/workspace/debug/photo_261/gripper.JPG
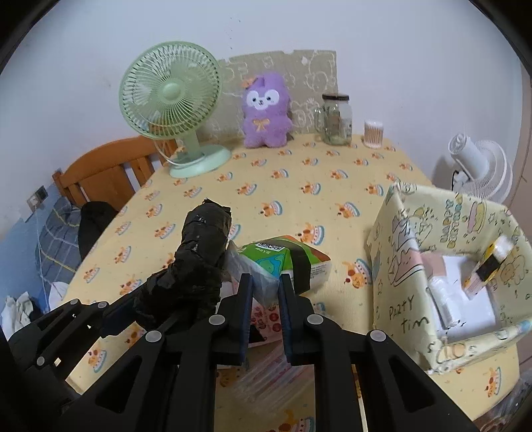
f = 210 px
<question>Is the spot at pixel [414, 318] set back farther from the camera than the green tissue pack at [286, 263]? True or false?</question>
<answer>False</answer>
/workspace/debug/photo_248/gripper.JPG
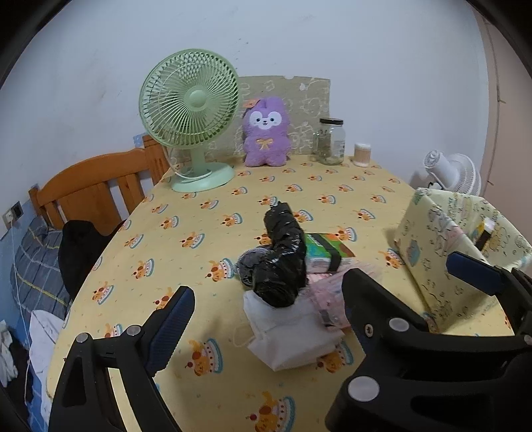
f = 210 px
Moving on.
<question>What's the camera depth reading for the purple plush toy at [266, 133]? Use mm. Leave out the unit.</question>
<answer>519</answer>
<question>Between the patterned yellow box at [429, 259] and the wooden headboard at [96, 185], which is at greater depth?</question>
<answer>wooden headboard</answer>
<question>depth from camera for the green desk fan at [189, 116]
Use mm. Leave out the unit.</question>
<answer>319</answer>
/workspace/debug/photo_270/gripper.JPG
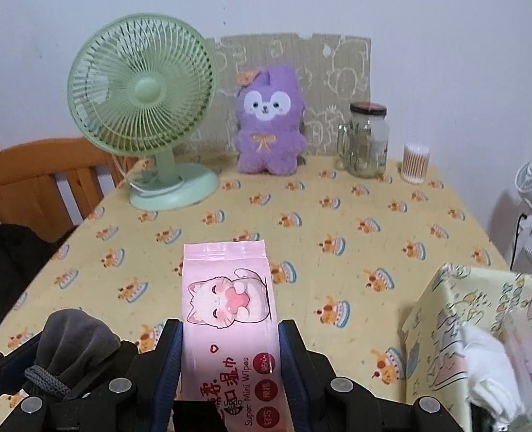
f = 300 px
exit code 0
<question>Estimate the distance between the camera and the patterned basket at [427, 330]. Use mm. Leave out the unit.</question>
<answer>193</answer>
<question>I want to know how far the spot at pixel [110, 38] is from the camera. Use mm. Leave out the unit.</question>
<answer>306</answer>
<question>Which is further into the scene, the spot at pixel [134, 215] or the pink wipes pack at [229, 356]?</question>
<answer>spot at pixel [134, 215]</answer>
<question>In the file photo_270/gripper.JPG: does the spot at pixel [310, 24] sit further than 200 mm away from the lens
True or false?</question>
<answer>True</answer>
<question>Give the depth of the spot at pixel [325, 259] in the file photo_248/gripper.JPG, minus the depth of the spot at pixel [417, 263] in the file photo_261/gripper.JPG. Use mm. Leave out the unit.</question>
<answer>107</answer>
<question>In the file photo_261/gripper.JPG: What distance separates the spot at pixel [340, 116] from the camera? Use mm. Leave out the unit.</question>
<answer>439</answer>
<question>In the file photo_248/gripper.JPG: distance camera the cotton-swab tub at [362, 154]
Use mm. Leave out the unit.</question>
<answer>555</answer>
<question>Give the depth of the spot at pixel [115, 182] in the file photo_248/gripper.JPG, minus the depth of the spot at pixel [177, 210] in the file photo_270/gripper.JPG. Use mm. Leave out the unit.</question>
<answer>126</answer>
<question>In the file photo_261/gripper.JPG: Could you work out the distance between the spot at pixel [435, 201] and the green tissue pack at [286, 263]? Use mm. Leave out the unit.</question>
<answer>163</answer>
